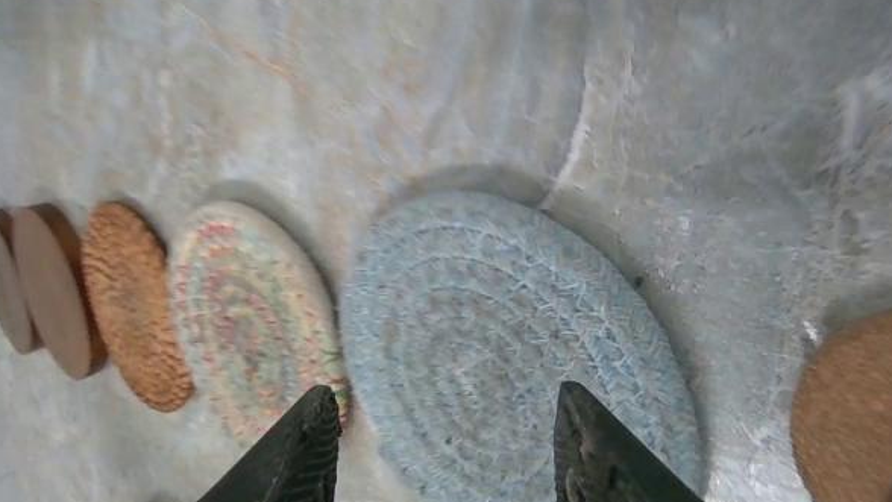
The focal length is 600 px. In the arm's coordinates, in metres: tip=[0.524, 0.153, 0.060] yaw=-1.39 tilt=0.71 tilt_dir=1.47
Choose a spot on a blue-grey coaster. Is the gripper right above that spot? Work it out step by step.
Blue-grey coaster: pixel (519, 364)
Where the gripper would land: (575, 316)
Error right in the picture ≈ -0.013 m
Error up in the picture ≈ -0.017 m
Picture right, in the arm's axes = (cos(yaw), sin(yaw)) = (cos(-1.39), sin(-1.39)) = (0.180, -0.984)
Picture up, in the arm's axes = (-sin(yaw), cos(yaw)) = (0.984, 0.180)
Move = error right · picture right + error up · picture up = -0.013 · (0.180, -0.984) + (-0.017) · (0.984, 0.180) = (-0.019, 0.010) m
New position = tip + move = (0.524, 0.153) + (-0.019, 0.010) = (0.505, 0.163) m
Length of the move = √((-0.019)² + 0.010²) = 0.021 m
Lined up (within 0.02 m)? 0.021 ≥ 0.02, so no
